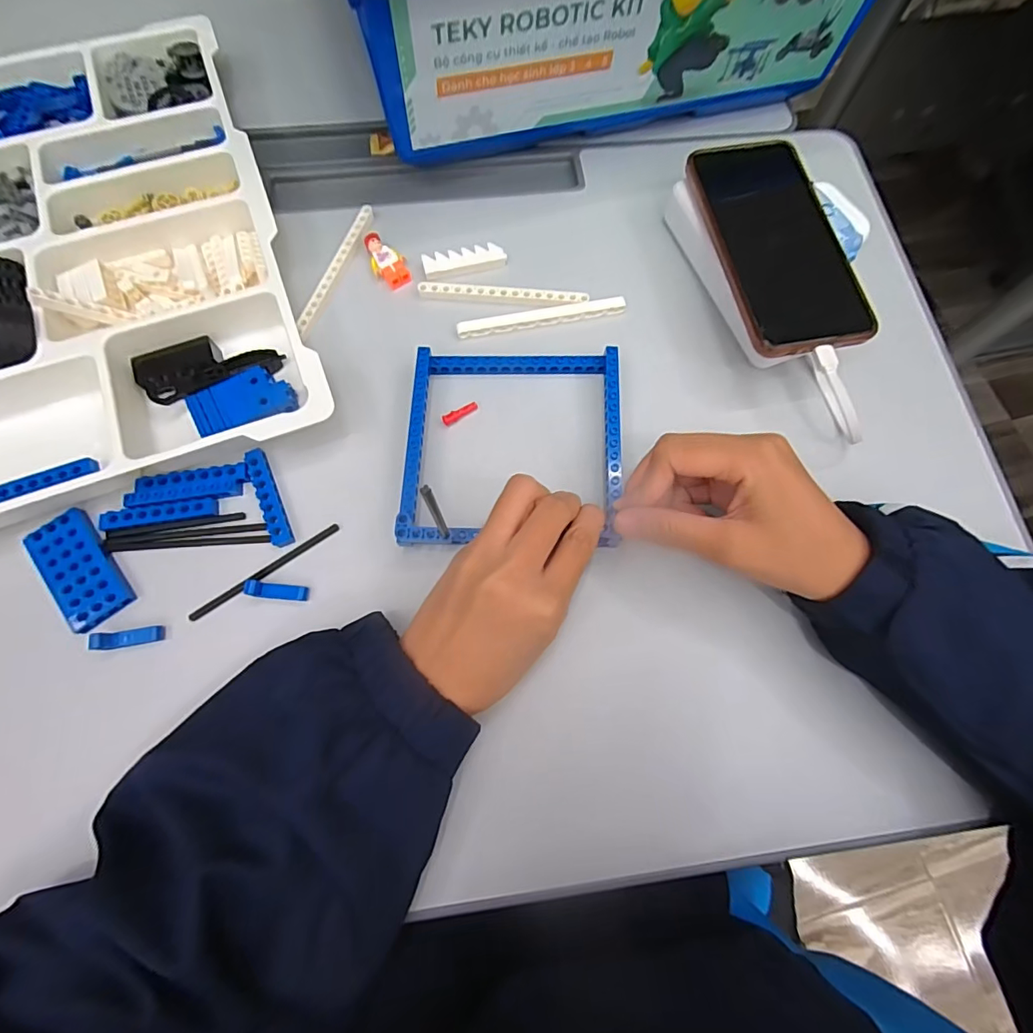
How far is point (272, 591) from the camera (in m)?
0.272
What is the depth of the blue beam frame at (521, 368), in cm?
29.5
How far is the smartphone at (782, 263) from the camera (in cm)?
31.3
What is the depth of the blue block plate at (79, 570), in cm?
27.4
